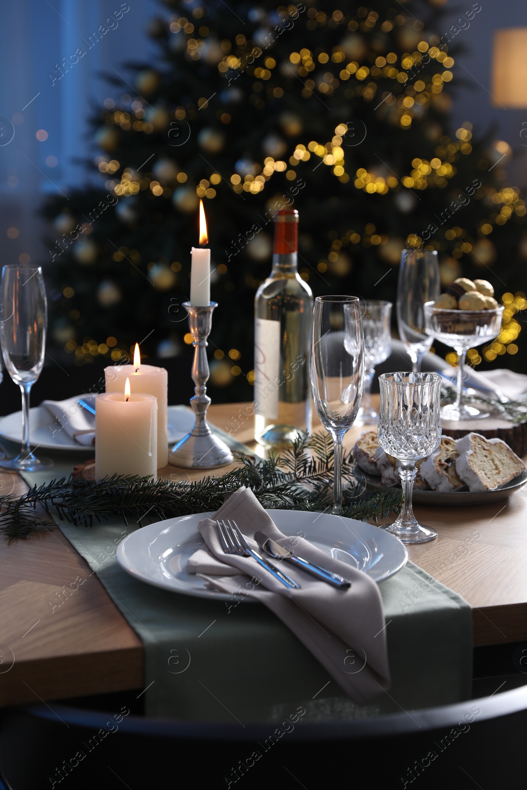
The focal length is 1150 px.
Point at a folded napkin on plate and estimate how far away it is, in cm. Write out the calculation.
Position in the image: (305, 607)
Edges: (204, 518), (389, 673)
Size in the image = sqrt((389 - 204)^2 + (673 - 518)^2) = 241 px
True size: about 19.8 cm
Depth = focal length * true size / size in the image = 1150 * 19.8 / 241 = 94.5 cm
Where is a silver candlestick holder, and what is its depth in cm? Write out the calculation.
Position in the image: (200, 434)
Edges: (200, 308), (200, 468)
Size in the image = 468 - 308 = 160 px
True size: about 19.5 cm
Depth = focal length * true size / size in the image = 1150 * 19.5 / 160 = 140.2 cm
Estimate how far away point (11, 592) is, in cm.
101.7
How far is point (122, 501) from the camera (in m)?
1.192
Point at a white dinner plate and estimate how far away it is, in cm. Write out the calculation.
Position in the image: (321, 529)
Edges: (117, 555), (399, 541)
Size in the image = sqrt((399 - 117)^2 + (555 - 541)^2) = 282 px
True size: about 26.3 cm
Depth = focal length * true size / size in the image = 1150 * 26.3 / 282 = 107.3 cm
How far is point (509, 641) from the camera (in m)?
1.007
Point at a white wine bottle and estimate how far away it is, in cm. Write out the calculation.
Position in the image: (283, 344)
Edges: (278, 445), (288, 208)
Size in the image = sqrt((288 - 278)^2 + (445 - 208)^2) = 237 px
True size: about 30.8 cm
Depth = focal length * true size / size in the image = 1150 * 30.8 / 237 = 149.5 cm
